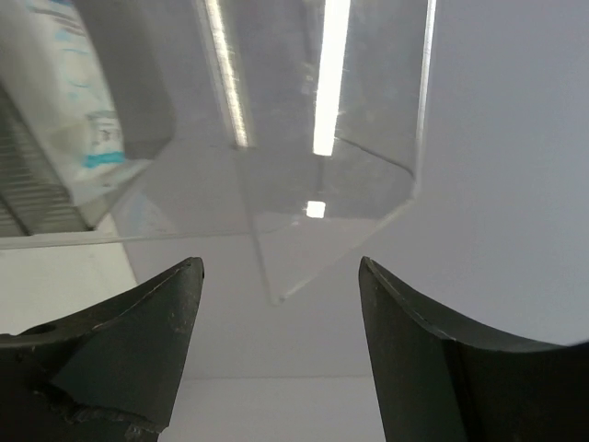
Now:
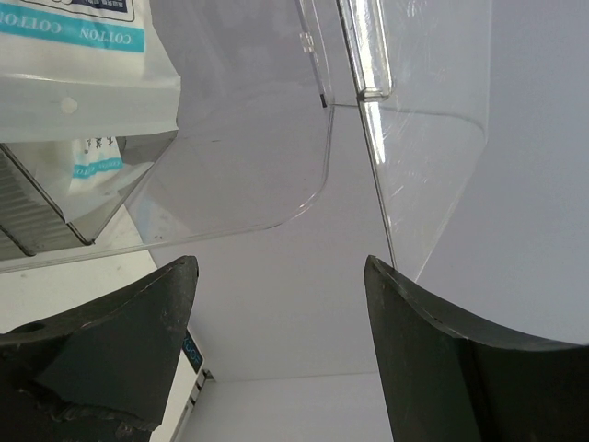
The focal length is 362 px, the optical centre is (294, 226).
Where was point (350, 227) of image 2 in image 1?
[320, 240]
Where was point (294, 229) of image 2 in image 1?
[268, 236]
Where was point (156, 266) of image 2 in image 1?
[130, 259]
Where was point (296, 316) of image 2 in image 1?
[260, 319]
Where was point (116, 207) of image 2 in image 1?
[115, 198]
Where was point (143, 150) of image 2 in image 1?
[141, 147]
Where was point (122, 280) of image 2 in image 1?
[94, 269]
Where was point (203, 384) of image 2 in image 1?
hidden
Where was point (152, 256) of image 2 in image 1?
[125, 249]
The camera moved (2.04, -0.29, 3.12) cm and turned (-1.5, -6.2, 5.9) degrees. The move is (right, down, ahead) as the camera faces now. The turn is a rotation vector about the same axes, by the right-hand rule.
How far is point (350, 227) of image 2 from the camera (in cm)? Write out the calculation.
In image 1: (320, 240)
Lens distortion: small
Without the rotation = (320, 240) rotated by (1.5, 6.2, -5.9) degrees = (361, 226)
Parallax in x = 361 − 350 = 11 px
Pixels from centre = 361 − 294 = 67 px
Depth = (focal length × move right − pixels from centre × move ahead) ÷ parallax = (362 × 2.04 − 67 × 3.12) ÷ 11 = (738.48 − 209.04) ÷ 11 = 529.44 ÷ 11 = 48.1 cm
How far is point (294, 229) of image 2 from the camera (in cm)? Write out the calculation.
In image 1: (268, 236)
Lens distortion: small
Without the rotation = (268, 236) rotated by (1.5, 6.2, -5.9) degrees = (308, 227)
Parallax in x = 308 − 294 = 14 px
Pixels from centre = 308 − 294 = 14 px
Depth = (focal length × move right − pixels from centre × move ahead) ÷ parallax = (362 × 2.04 − 14 × 3.12) ÷ 14 = (738.48 − 43.68) ÷ 14 = 694.8 ÷ 14 = 49.6 cm
